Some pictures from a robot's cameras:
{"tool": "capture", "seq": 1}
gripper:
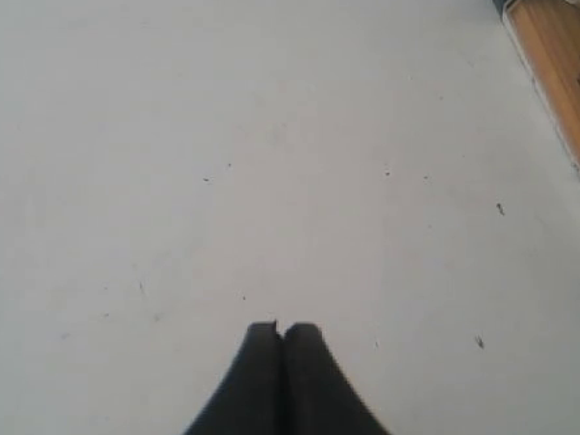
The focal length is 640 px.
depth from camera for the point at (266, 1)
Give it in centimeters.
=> ~42.3 cm
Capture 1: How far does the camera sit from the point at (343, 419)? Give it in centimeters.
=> ~8.4 cm
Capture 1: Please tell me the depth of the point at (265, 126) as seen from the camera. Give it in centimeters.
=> ~34.2 cm
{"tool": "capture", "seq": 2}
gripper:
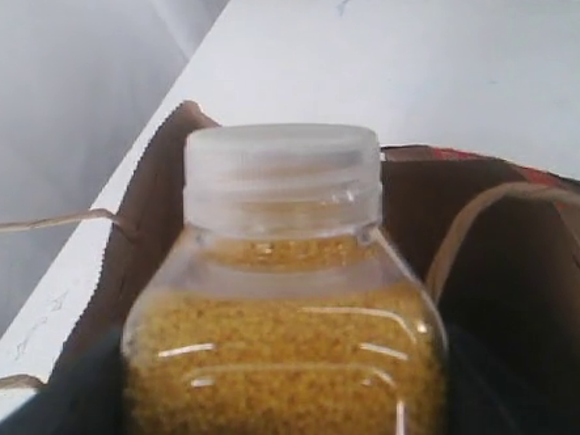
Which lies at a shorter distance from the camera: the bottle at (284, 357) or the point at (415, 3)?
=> the bottle at (284, 357)
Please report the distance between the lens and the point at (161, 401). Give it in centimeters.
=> ~9.2 cm
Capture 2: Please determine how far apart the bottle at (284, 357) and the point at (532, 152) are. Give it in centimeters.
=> ~53.3 cm
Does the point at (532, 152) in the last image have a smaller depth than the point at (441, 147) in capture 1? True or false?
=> false
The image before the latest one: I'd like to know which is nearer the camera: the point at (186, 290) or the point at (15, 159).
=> the point at (186, 290)
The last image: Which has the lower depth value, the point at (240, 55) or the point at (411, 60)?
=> the point at (411, 60)
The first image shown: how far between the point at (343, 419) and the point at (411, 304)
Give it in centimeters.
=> ~19.1 cm
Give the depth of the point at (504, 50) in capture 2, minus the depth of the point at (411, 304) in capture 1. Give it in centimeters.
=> 39.4 cm
